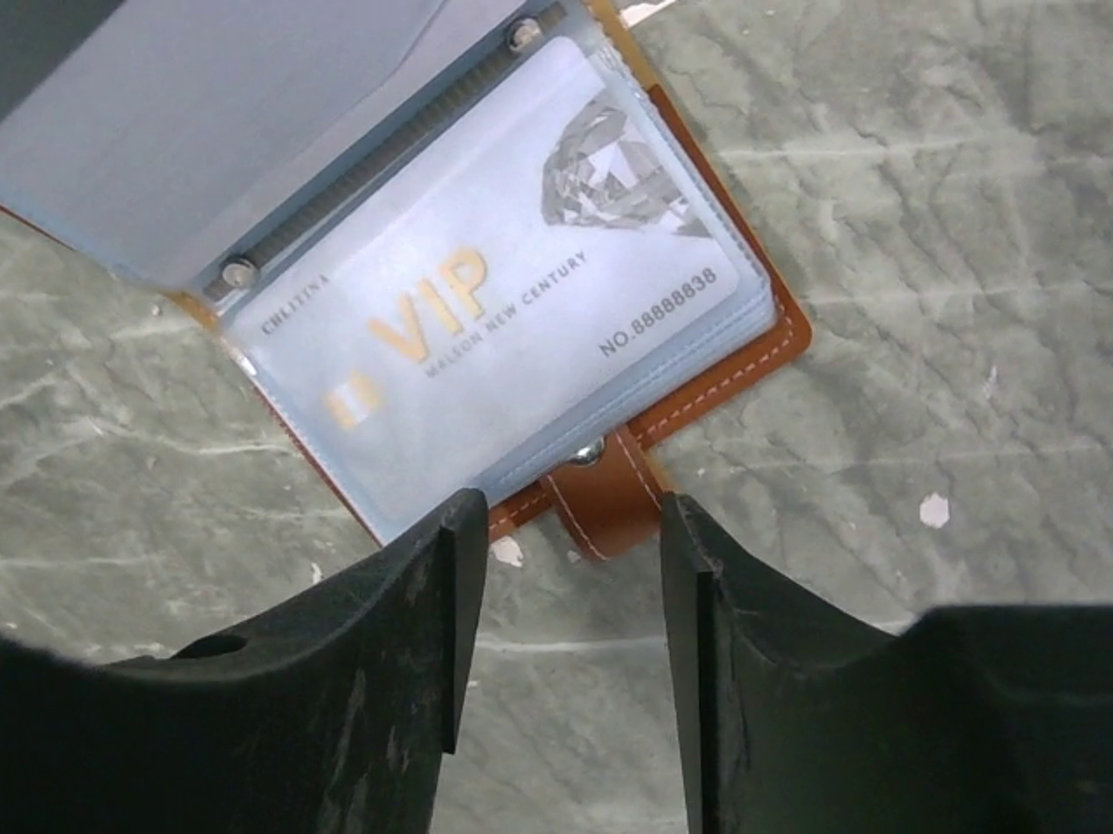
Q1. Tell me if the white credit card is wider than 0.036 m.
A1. Yes

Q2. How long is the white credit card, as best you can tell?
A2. Around 0.09 m

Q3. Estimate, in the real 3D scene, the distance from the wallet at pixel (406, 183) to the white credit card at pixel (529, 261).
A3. Around 0.03 m

